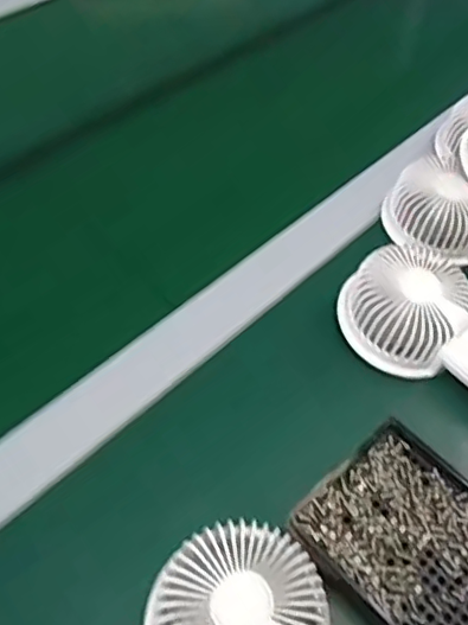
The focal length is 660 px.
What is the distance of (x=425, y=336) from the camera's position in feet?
1.366

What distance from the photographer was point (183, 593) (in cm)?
32.2

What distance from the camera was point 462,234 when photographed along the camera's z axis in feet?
1.555

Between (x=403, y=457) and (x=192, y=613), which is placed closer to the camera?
(x=192, y=613)

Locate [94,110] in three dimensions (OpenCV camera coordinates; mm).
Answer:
(-167, -242, 787)

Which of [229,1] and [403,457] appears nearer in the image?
[403,457]

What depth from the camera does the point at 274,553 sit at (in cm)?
33.4

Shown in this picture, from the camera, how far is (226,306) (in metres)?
0.580

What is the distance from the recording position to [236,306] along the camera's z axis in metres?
0.582

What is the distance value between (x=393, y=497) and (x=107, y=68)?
61.0 cm

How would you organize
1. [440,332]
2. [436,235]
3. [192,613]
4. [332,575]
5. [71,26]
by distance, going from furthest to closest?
[71,26] → [436,235] → [440,332] → [332,575] → [192,613]

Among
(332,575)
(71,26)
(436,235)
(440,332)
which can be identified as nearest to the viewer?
(332,575)

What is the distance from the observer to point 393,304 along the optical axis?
418mm

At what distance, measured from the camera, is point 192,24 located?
0.783 m

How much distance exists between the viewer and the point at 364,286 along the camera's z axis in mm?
429

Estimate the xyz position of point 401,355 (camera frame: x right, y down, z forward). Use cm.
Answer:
(10.8, 2.7, 42.4)

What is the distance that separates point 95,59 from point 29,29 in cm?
8.0

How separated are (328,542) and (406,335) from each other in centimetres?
13.7

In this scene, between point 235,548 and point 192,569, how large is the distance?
0.073 ft

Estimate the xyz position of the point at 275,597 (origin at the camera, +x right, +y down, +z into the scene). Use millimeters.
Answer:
(20, 132, 320)

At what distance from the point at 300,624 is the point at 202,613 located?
45mm

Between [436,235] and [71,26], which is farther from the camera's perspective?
[71,26]

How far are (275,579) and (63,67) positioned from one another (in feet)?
2.044
